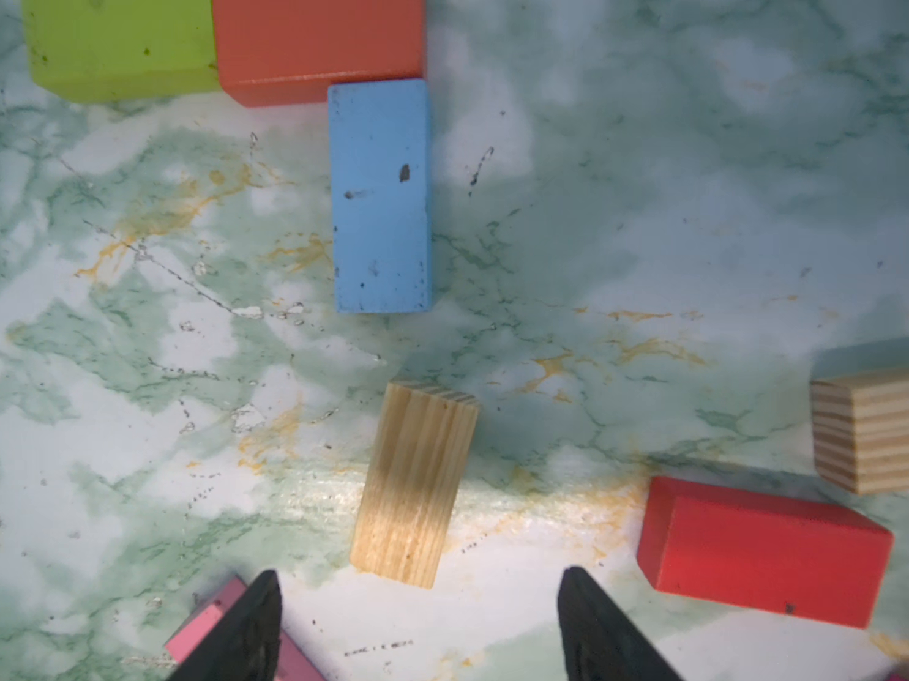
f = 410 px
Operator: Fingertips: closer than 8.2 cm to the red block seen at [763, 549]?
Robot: no
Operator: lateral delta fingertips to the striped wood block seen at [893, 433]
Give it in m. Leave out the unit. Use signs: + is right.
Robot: 0.134
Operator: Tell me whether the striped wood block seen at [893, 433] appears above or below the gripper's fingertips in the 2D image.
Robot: above
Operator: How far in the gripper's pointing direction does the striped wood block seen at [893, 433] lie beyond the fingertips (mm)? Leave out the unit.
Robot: 32
